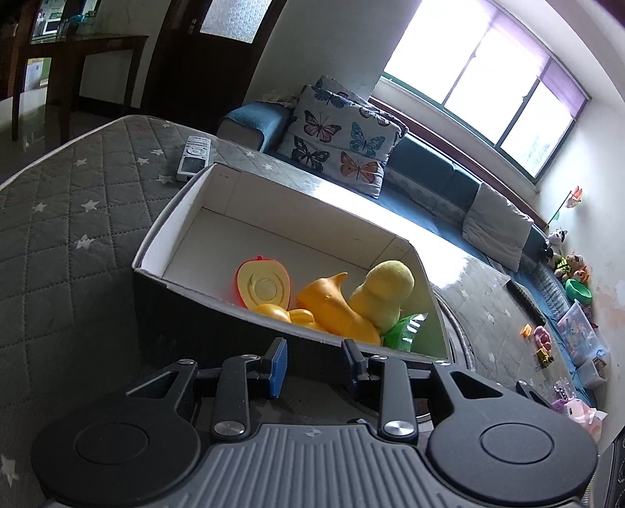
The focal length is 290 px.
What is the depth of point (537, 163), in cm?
213.0
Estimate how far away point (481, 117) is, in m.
2.036
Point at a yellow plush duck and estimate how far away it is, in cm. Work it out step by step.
Pixel: (378, 299)
Edges: (365, 278), (401, 306)
Size in pixels = √((401 - 365)² + (306 - 278)²) = 46 px
Actual size ≈ 4.5 cm
Depth = focal length · actual size / size in pixels = 290 · 4.5 / 46 = 28.4 cm
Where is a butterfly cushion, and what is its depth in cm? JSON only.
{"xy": [335, 136], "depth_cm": 143.0}
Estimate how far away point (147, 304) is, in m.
0.178
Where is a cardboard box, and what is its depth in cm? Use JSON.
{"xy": [231, 215], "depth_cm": 33.4}
